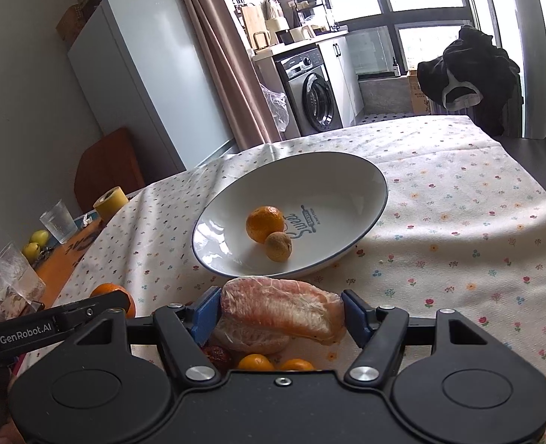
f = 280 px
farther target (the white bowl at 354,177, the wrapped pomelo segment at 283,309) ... the white bowl
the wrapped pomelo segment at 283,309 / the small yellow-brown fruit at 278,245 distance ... 133 millimetres
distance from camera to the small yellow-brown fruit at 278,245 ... 251 millimetres
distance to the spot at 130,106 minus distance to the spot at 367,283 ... 759 millimetres
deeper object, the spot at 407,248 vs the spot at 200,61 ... the spot at 200,61
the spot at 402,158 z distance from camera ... 339 millimetres
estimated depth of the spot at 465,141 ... 321 millimetres
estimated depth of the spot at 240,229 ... 322 millimetres
